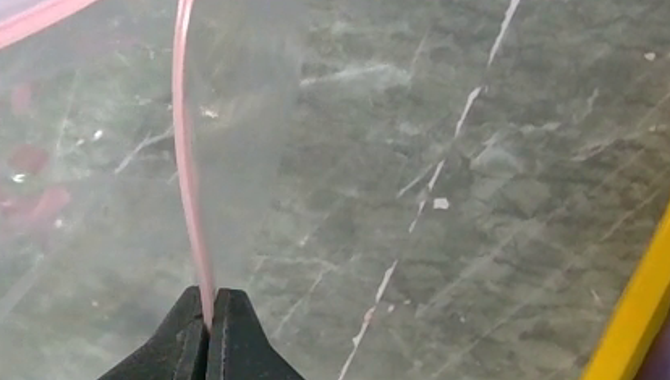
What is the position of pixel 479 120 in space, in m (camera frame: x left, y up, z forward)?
(-0.073, 0.036, 0.377)

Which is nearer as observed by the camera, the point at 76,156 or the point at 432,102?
the point at 432,102

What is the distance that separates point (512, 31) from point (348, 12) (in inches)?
3.39

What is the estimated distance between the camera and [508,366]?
36.3cm

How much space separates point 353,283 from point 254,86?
0.407 feet

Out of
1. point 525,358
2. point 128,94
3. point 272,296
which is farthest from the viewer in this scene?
point 128,94

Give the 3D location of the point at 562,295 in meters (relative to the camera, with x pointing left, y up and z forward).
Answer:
(-0.111, -0.052, 0.362)

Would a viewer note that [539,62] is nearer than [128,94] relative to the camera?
Yes

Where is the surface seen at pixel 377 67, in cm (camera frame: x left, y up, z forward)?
(-2.2, 6.6, 38.8)

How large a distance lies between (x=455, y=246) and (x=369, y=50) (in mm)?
115

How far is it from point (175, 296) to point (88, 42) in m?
0.166

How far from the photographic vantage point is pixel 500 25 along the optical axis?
1.245 ft

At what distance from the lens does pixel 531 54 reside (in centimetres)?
37.6

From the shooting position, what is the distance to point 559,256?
1.193 feet

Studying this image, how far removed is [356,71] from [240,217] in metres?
0.103

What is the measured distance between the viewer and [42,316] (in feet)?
1.345

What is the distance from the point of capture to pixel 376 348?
374 millimetres

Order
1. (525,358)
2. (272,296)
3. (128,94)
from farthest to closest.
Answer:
(128,94) > (272,296) > (525,358)

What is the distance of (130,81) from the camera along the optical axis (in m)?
0.414

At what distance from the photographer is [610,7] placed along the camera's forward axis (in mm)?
371

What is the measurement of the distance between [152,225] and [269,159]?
80 millimetres

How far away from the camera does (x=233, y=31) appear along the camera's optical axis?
405 millimetres

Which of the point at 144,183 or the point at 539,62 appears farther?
the point at 144,183
